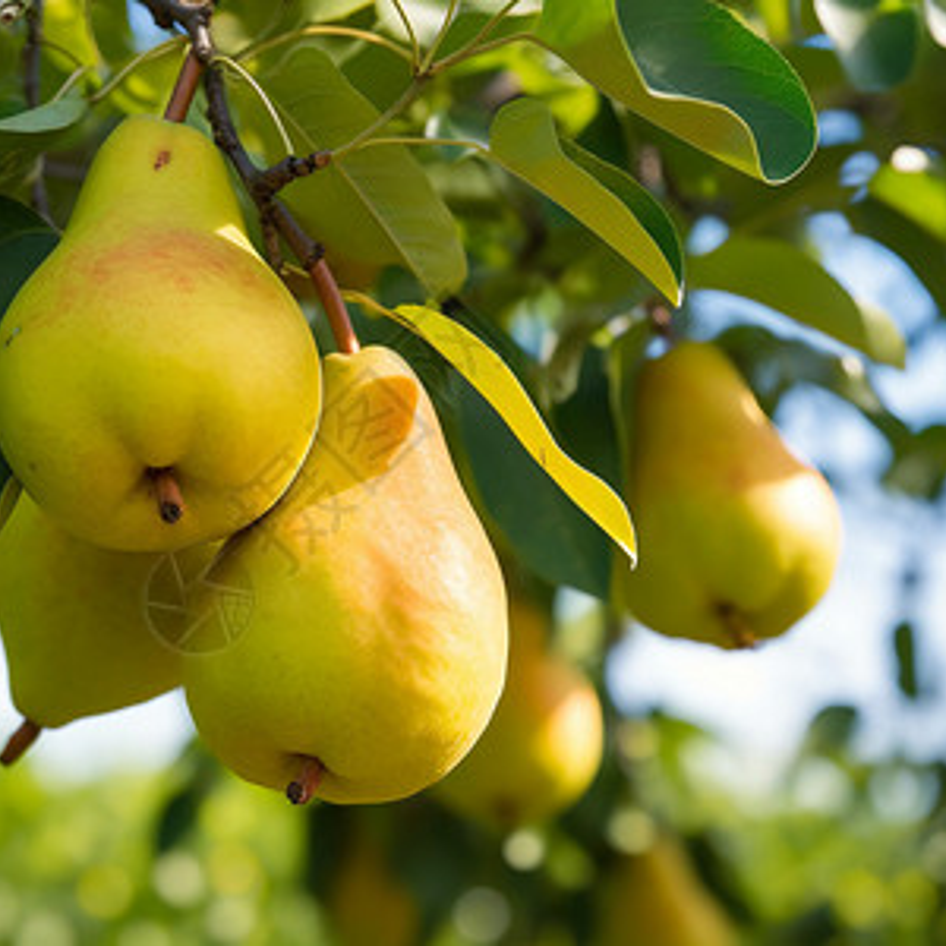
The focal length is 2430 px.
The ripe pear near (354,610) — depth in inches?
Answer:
approximately 19.9 inches
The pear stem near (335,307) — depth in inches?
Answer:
approximately 22.5 inches
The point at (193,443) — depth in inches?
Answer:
approximately 19.5 inches
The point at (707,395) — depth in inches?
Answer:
approximately 27.8 inches
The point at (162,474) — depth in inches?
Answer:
approximately 19.9 inches
